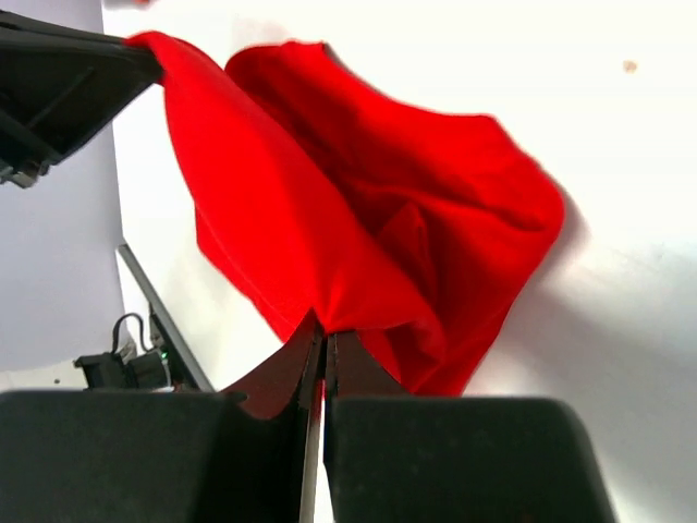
| camera-nearest of the spot at (418, 52) and the spot at (39, 146) | the spot at (418, 52) |
| 3D dist the spot at (445, 206) to the spot at (609, 61) | 8.1cm |
| farther object (the spot at (143, 110) | the spot at (603, 153)) | the spot at (143, 110) |
